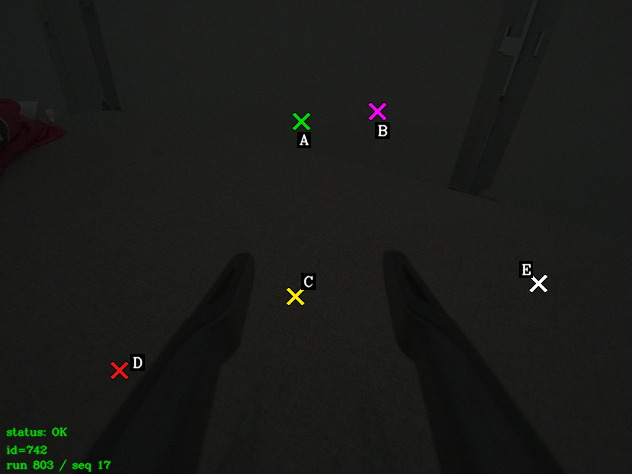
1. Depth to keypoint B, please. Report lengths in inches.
24.7 in.
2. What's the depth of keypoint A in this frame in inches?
28.0 in.
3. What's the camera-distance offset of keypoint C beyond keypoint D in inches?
1.6 in.
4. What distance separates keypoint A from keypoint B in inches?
6.9 in.
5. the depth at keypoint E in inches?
8.4 in.
